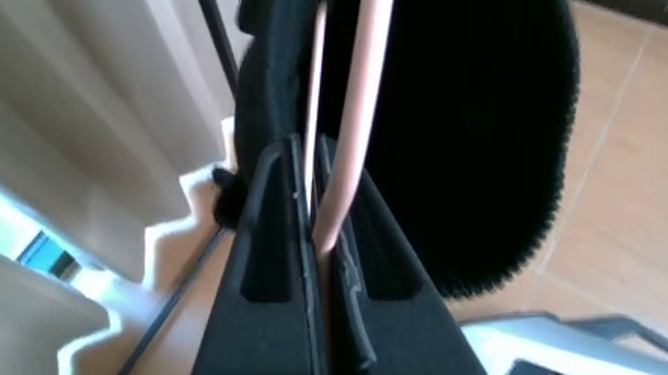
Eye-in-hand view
What's the distance from my viewpoint to the spot at (487, 333)?
a. 852 mm
b. 425 mm
c. 212 mm
d. 106 mm
Answer: a
What's the distance from my viewpoint to the spot at (662, 17)?
a. 658 mm
b. 148 mm
c. 312 mm
d. 1389 mm
Answer: d
What's the distance from my viewpoint to the spot at (649, 348)?
a. 1547 mm
b. 857 mm
Answer: b
What's the distance from my viewpoint to the spot at (177, 276)?
a. 1165 mm
b. 792 mm
c. 2526 mm
d. 1716 mm
Answer: a
What's the distance from my viewpoint to the spot at (89, 196)?
a. 3393 mm
b. 903 mm
c. 1751 mm
d. 6576 mm
Answer: b
